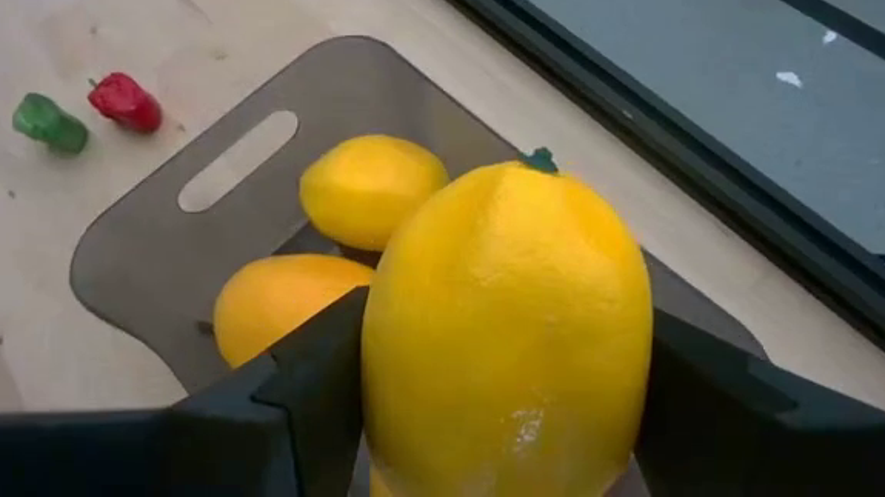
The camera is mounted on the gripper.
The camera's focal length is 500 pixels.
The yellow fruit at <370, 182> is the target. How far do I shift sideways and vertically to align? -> That's 4.1 centimetres left and 0.2 centimetres up.
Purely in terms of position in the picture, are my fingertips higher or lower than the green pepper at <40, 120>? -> The fingertips are lower in the picture.
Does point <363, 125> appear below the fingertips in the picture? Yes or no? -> No.
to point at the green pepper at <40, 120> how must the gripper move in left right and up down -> Shift 23.0 centimetres left and 1.4 centimetres up.
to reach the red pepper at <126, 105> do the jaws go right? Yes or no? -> No
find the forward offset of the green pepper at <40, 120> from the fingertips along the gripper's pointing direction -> About 17.3 centimetres.
